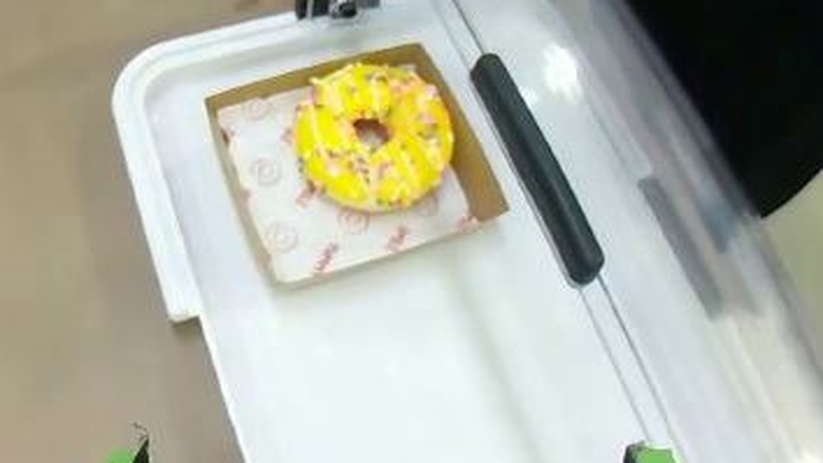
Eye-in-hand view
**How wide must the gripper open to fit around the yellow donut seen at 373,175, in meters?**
Maybe 0.091 meters.

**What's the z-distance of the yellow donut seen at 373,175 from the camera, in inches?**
Approximately 18.9 inches.

